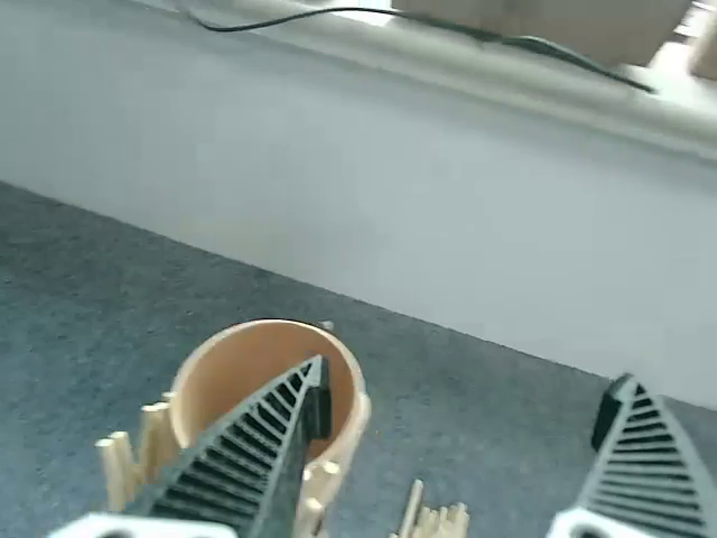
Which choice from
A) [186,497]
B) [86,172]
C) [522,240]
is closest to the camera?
[186,497]

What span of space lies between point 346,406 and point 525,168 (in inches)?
9.85

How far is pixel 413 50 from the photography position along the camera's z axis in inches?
13.28

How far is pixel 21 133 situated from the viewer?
532 mm

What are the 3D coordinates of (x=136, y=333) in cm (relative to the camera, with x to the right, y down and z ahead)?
(-20.8, 5.6, 44.8)

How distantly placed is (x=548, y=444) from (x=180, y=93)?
1.419 ft

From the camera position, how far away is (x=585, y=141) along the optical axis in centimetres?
35.6

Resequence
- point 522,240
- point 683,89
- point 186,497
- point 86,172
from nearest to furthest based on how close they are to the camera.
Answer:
point 186,497 < point 683,89 < point 522,240 < point 86,172

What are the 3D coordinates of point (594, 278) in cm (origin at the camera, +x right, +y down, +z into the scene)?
(18.6, 0.7, 42.4)

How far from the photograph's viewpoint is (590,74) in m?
0.32

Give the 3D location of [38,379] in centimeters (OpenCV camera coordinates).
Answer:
(-26.4, 8.7, 40.1)

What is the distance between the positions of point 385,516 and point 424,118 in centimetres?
29.2

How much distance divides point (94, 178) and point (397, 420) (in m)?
0.40

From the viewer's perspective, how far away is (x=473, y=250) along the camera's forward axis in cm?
44.5

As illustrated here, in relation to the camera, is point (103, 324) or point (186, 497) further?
point (103, 324)

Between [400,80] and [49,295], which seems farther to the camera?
[49,295]

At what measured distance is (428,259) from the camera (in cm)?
46.7

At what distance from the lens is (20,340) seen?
426mm

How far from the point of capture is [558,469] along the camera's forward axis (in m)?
0.41

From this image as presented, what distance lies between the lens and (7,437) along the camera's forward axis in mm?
362

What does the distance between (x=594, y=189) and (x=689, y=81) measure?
9.0 cm

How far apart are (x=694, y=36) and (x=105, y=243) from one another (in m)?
0.55
